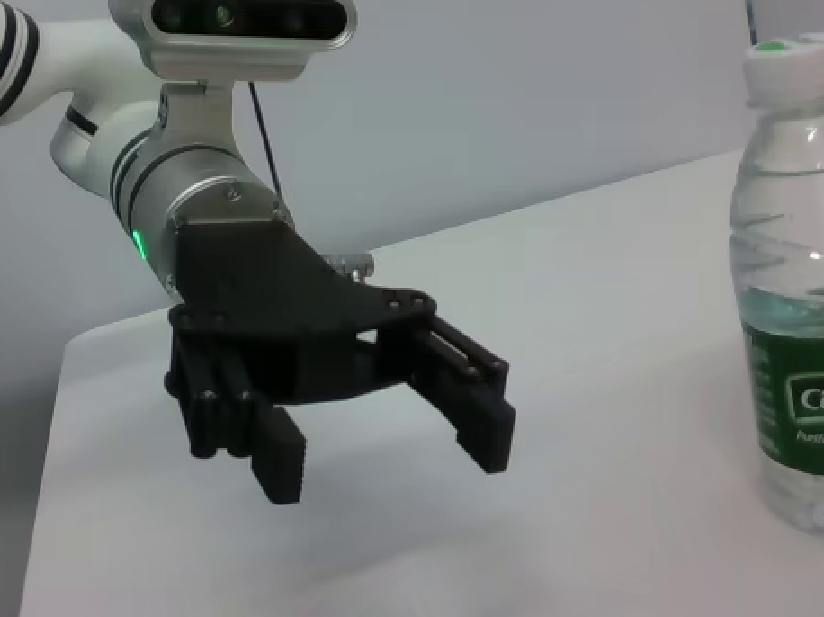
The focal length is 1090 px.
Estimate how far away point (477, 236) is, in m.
0.85
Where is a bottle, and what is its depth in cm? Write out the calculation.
Position in the image: (801, 204)
Edges: (800, 38), (800, 527)
Size in pixels = 527 - 38 = 489 px
True size ≈ 17.9 cm
Depth = focal length * true size / size in pixels = 1090 * 17.9 / 489 = 39.9 cm
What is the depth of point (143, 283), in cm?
85.4
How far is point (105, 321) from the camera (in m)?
0.85
